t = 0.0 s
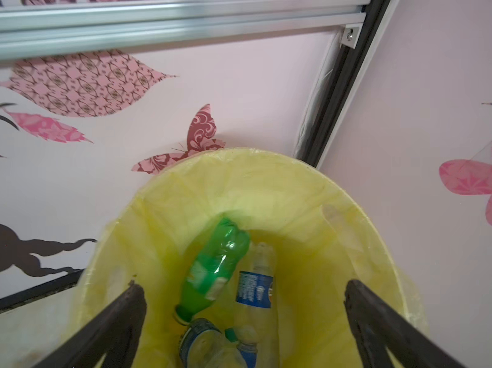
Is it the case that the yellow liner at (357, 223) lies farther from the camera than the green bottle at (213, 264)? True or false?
False

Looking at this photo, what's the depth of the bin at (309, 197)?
~11 inches

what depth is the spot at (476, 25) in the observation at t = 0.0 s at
~8 inches

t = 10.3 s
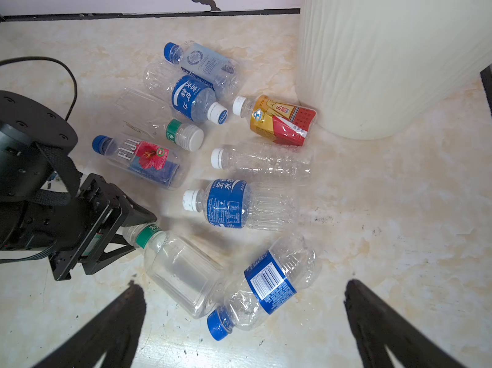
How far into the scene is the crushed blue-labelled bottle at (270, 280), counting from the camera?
~10 inches

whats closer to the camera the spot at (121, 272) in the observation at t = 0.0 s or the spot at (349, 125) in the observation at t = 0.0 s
The spot at (121, 272) in the observation at t = 0.0 s

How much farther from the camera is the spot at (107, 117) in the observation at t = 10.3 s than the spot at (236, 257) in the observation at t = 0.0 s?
4 inches

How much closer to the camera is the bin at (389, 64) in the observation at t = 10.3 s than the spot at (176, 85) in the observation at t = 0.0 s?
3 inches

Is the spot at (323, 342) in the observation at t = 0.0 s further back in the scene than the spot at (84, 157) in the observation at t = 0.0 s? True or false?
False

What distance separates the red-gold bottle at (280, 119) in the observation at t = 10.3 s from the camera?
~12 inches

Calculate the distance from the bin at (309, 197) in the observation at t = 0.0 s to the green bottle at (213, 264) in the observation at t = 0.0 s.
~6 inches

